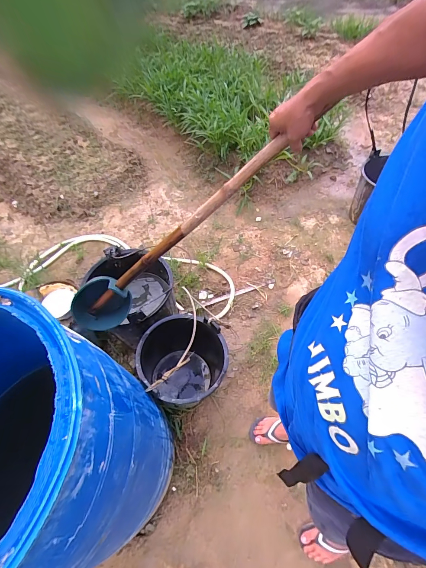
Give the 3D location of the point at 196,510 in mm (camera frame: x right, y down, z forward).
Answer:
(-62, 849, 1067)

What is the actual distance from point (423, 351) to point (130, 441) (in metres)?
0.640

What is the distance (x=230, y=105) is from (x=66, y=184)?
1.275 metres

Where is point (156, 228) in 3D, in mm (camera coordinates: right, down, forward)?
(-366, -360, 1853)

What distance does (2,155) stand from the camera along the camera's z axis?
2178mm

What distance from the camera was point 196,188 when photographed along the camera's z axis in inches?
81.71

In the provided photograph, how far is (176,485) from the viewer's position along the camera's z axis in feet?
3.569

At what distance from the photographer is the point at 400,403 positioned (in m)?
0.217

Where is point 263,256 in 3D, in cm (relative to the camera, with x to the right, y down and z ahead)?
(29.7, -16.5, 170.2)

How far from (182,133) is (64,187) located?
897mm

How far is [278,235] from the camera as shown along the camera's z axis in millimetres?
1789

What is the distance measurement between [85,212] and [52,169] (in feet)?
1.664

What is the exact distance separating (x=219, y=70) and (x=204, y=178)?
0.958 meters

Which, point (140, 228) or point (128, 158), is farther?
point (128, 158)

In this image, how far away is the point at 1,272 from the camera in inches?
66.38

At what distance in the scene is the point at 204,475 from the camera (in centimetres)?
110.7

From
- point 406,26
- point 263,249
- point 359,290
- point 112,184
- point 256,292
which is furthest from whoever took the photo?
point 112,184

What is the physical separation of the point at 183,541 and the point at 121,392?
30.41 inches

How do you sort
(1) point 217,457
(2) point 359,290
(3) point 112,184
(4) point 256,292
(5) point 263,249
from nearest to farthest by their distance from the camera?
1. (2) point 359,290
2. (1) point 217,457
3. (4) point 256,292
4. (5) point 263,249
5. (3) point 112,184

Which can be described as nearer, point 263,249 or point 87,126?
point 263,249

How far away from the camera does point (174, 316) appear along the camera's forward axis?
1.157m

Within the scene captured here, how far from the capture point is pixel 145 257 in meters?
0.872

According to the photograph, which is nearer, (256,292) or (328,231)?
(256,292)
